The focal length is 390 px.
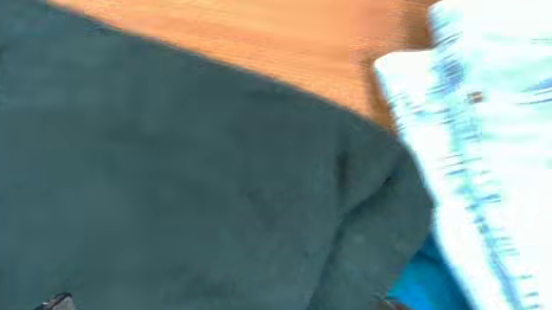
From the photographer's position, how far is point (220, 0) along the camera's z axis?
0.319 meters

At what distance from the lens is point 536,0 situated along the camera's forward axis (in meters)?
0.343

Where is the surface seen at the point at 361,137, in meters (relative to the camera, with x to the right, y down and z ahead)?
(0.049, -0.010, 0.229)

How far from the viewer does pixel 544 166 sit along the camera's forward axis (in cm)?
29.8

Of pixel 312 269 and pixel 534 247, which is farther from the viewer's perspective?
pixel 534 247

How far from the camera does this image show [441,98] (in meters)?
0.325

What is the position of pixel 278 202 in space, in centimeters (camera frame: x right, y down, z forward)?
(0.1, 2.2, 17.2)

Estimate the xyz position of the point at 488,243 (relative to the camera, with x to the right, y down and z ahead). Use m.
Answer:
(0.144, 0.061, 0.276)

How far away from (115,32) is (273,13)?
16.3 centimetres

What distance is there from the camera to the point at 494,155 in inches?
11.56

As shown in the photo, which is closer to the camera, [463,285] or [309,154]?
[309,154]

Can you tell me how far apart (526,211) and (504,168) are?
0.032 metres

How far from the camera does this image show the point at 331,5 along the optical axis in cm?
34.6

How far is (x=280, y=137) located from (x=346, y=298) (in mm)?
89

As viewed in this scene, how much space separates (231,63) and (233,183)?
15.9 centimetres

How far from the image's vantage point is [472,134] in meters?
0.301

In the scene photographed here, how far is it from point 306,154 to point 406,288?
0.492 ft

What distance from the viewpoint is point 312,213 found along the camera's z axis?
174 millimetres

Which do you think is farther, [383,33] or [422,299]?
[383,33]

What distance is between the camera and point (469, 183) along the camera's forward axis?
293mm

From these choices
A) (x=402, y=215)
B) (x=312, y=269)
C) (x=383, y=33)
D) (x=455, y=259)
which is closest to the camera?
(x=312, y=269)

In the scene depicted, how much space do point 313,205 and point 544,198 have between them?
20.5 cm

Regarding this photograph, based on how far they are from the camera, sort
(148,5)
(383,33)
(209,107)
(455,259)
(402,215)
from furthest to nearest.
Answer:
1. (383,33)
2. (148,5)
3. (455,259)
4. (402,215)
5. (209,107)
